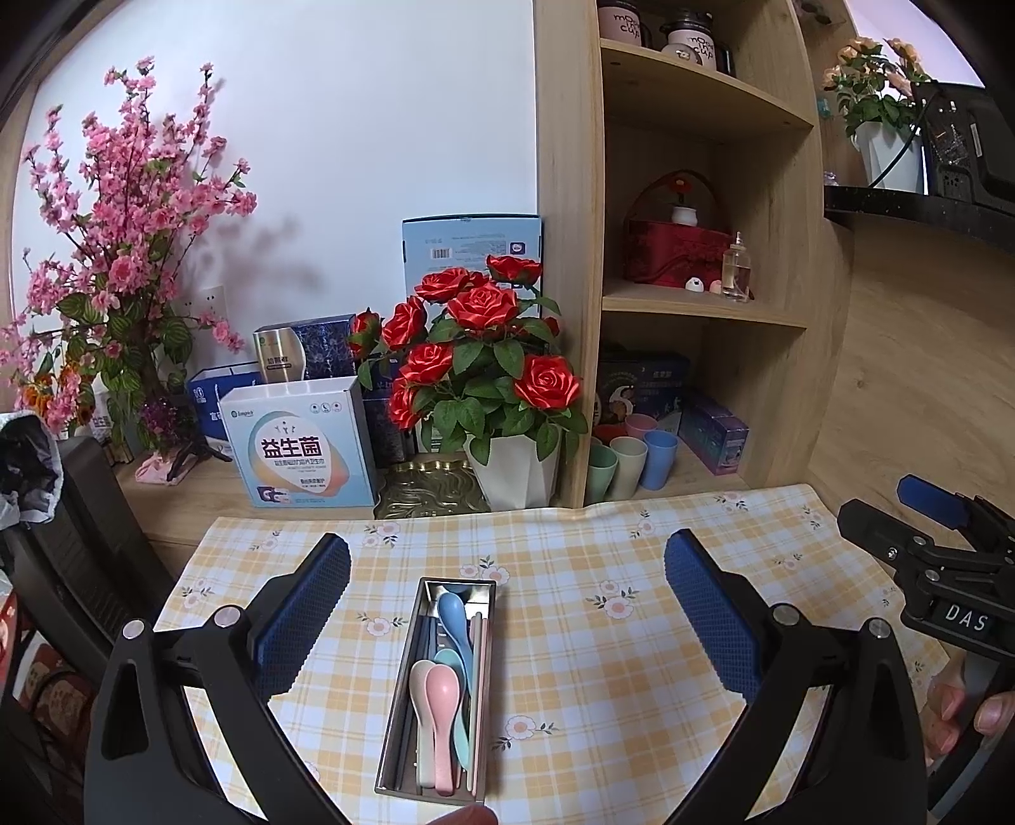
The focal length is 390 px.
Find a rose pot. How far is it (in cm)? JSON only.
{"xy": [517, 470], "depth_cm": 58.6}
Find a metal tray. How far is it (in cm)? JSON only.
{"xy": [397, 730], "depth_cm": 28.0}
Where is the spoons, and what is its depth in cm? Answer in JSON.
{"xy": [441, 692], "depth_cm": 32.5}
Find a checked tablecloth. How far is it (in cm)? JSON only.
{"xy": [635, 667], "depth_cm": 37.1}
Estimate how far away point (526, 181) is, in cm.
71.7
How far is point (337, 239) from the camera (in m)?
0.734
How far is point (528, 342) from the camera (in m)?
0.497
